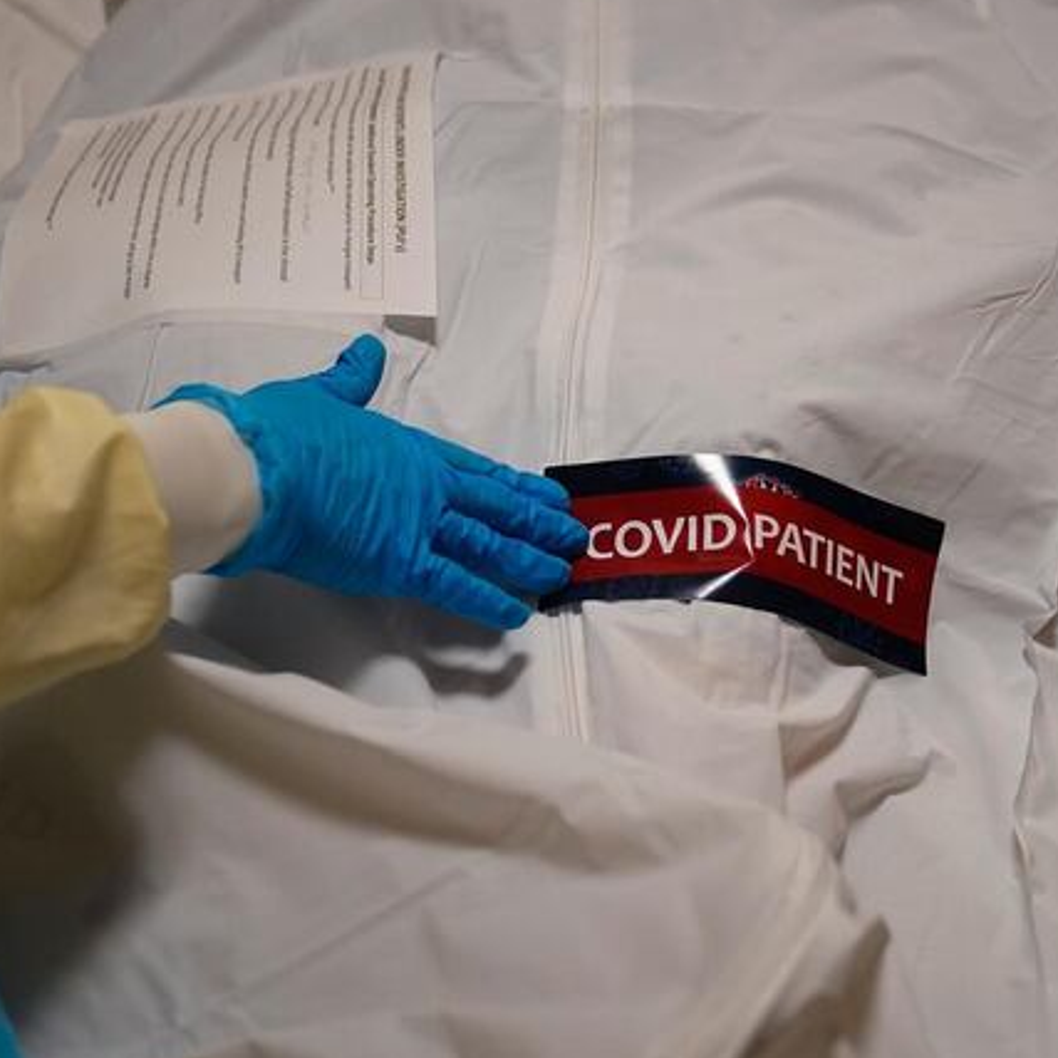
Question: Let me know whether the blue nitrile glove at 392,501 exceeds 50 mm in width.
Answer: Yes

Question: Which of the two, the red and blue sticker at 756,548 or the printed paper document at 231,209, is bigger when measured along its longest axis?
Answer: The printed paper document

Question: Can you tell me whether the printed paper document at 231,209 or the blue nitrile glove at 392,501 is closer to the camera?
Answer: The blue nitrile glove

